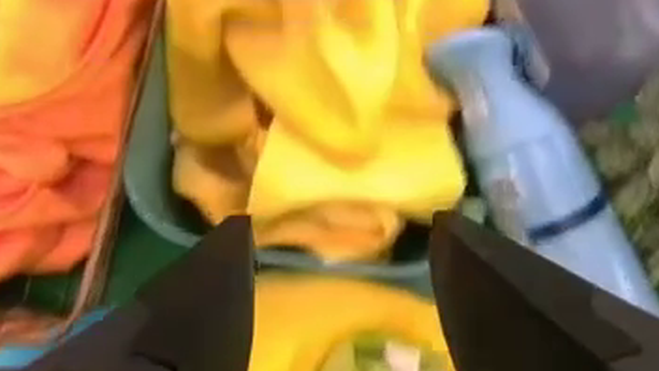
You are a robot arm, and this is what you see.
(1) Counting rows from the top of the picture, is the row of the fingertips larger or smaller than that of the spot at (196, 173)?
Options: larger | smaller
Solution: larger
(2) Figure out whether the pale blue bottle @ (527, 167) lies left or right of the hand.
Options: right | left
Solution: right
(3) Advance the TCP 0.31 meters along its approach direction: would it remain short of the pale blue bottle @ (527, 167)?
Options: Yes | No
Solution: No
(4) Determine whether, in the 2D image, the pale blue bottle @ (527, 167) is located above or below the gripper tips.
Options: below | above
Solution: above
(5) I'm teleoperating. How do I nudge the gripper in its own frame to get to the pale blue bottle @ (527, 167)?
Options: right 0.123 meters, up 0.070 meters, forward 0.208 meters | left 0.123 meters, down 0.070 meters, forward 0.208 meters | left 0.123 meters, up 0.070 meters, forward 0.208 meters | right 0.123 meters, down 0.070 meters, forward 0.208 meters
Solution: right 0.123 meters, down 0.070 meters, forward 0.208 meters
